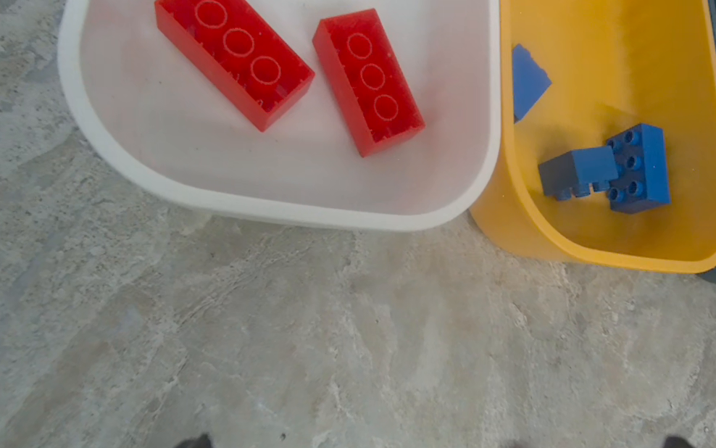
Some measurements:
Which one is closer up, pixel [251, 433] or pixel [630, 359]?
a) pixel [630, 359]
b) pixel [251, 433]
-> b
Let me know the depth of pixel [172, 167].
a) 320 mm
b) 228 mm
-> b
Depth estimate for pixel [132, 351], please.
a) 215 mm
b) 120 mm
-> a
